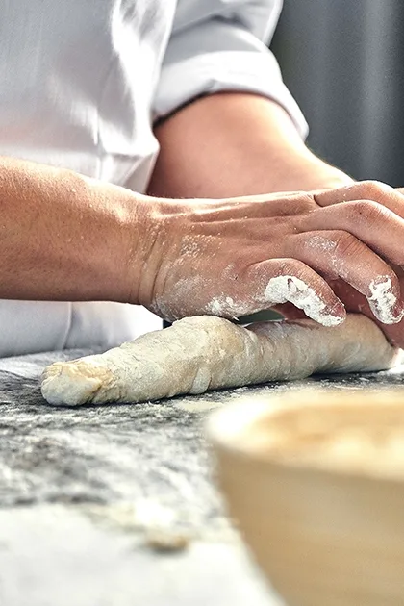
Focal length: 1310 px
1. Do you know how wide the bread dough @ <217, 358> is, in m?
0.043
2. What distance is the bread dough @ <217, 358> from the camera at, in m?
0.791
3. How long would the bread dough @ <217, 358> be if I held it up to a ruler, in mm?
210
